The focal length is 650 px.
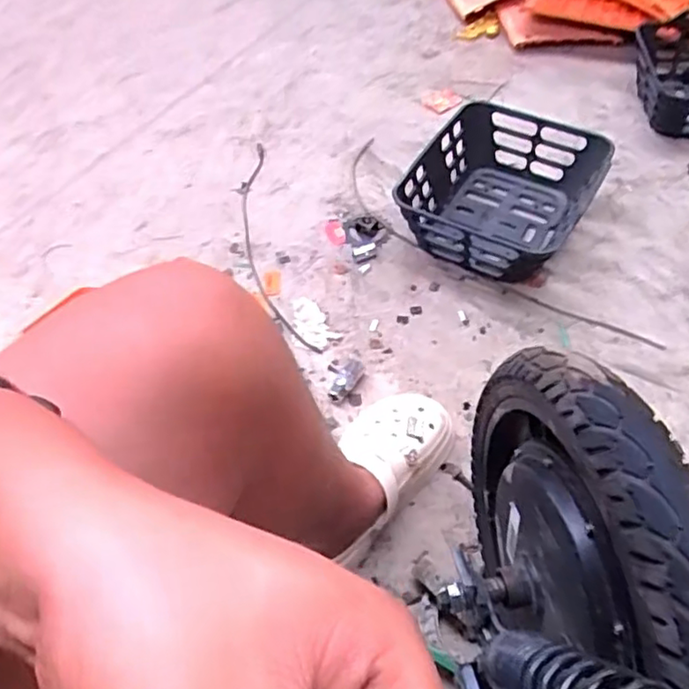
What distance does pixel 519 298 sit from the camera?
1040 mm

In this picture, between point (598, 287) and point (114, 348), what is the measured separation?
89.7cm

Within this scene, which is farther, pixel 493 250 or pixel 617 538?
pixel 493 250

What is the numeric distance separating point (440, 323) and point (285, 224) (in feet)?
1.136

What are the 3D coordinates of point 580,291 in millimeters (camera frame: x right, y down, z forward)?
(377, -86, 1035)

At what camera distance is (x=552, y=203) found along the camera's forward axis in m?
1.174

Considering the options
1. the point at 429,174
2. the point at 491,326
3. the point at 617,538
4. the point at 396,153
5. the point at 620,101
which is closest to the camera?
the point at 617,538

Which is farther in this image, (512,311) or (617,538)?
(512,311)

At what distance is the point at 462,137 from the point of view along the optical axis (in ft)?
3.865

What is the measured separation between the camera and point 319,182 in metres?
1.219

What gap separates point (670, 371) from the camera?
0.954 meters

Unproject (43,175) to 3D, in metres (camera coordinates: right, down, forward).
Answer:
(-0.537, -0.301, 1.155)

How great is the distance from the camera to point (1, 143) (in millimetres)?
1226

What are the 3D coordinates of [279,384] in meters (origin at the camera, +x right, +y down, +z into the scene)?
(-0.038, 0.024, 0.381)

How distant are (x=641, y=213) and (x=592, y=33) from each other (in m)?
0.600

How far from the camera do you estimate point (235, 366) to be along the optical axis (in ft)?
1.093

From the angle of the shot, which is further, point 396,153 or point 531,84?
point 531,84

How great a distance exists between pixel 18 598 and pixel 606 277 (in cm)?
104.2

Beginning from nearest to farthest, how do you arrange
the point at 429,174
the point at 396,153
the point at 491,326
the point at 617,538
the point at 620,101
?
the point at 617,538, the point at 491,326, the point at 429,174, the point at 396,153, the point at 620,101

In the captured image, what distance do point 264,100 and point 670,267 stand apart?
33.47 inches

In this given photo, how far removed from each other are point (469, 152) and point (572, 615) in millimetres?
917

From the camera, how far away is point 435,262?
1068mm

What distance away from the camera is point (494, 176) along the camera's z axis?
3.944 ft
